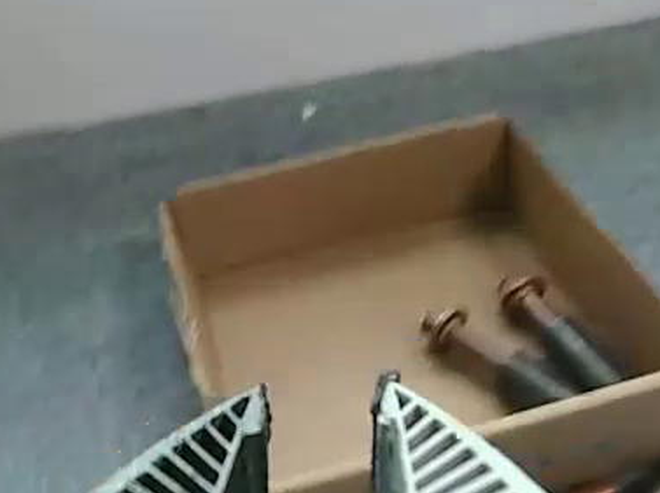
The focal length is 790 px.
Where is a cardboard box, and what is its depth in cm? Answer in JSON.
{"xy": [310, 263], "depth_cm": 36.1}
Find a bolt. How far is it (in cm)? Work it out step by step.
Pixel: (494, 362)
Edges: (481, 380), (508, 343)
Size in pixels = √((508 - 481)² + (380 - 343)²) = 46 px
Real size ≈ 1.7 cm
Distance = focal length × real size / size in pixels = 790 × 1.7 / 46 = 29.2 cm
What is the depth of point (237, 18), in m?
0.442
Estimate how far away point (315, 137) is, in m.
0.440
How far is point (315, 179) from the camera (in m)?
0.336
